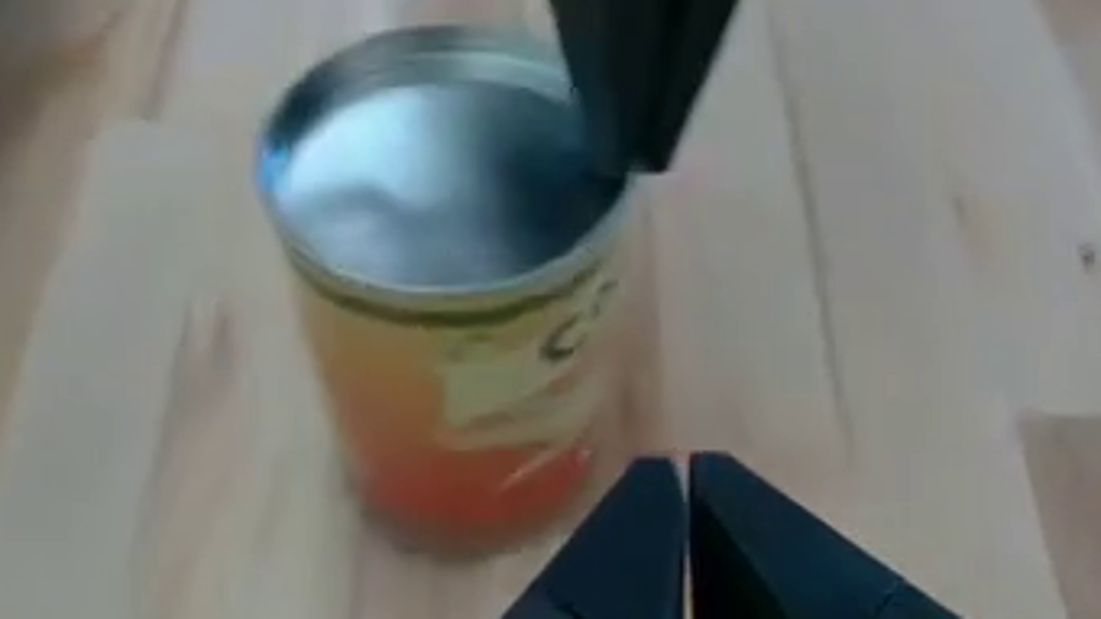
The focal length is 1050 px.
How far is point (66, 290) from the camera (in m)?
0.290
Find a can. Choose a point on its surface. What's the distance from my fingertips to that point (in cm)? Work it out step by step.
Where the fingertips would meet: at (680, 501), depth ≈ 11.0 cm
Can: at (438, 196), depth ≈ 18.0 cm
Ahead = object depth − fingertip depth = 18.0 − 11.0 = 7.0 cm
Right of the fingertips ≈ -3.5 cm
Down from the fingertips ≈ -4.0 cm
Distance = √(ahead² + right² + down²) = √(7.0² + (-3.5)² + (-4.0)²) = 8.8 cm
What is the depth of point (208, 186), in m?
0.310
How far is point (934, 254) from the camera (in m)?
0.291
